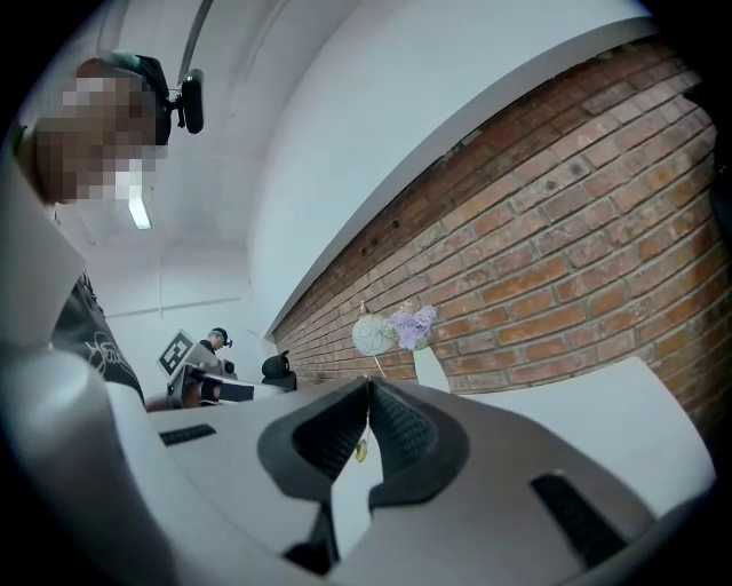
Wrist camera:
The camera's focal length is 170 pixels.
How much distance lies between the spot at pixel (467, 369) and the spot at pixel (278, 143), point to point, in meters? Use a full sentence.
The estimated distance from the spot at pixel (278, 143) to the spot at pixel (467, 369) is 2.05 m.
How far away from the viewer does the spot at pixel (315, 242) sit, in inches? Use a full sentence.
Seen from the camera, the spot at pixel (315, 242) lies at a depth of 30 in.
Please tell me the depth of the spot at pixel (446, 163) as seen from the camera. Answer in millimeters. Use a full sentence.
The camera is separated from the spot at pixel (446, 163) by 428 mm.
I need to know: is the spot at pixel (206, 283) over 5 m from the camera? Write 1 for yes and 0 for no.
0
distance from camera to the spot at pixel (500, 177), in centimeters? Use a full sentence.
The z-distance from the camera to the spot at pixel (500, 177) is 33 cm.
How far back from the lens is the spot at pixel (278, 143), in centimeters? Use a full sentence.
The camera sees the spot at pixel (278, 143) at a depth of 116 cm.
